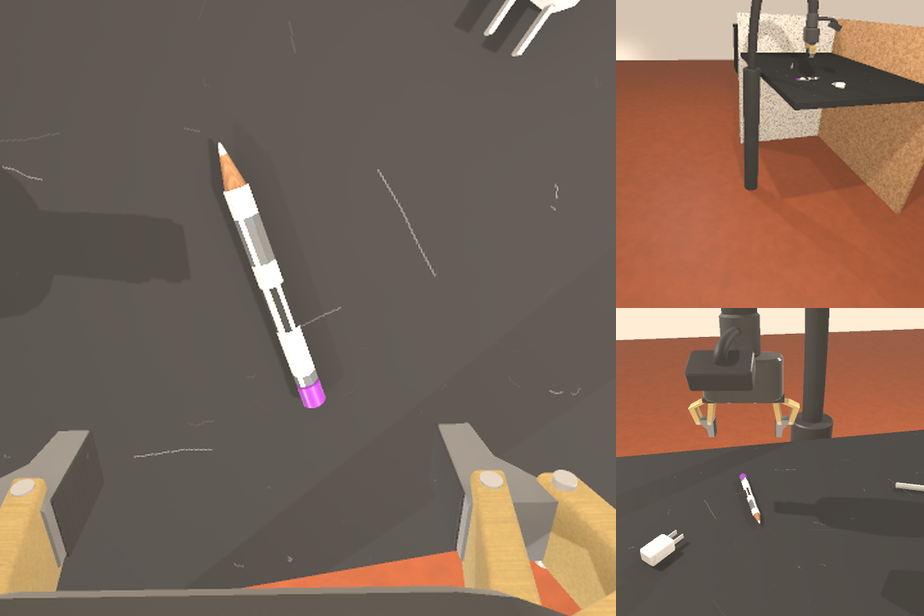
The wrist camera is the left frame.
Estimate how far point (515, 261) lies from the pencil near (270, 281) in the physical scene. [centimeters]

Around 11 centimeters, point to point.

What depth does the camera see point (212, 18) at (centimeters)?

That's 19 centimeters.

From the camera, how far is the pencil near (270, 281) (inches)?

9 inches.

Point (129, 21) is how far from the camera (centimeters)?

The depth is 19 centimeters.

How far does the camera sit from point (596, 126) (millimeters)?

Approximately 202 millimeters.

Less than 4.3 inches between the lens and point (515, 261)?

No

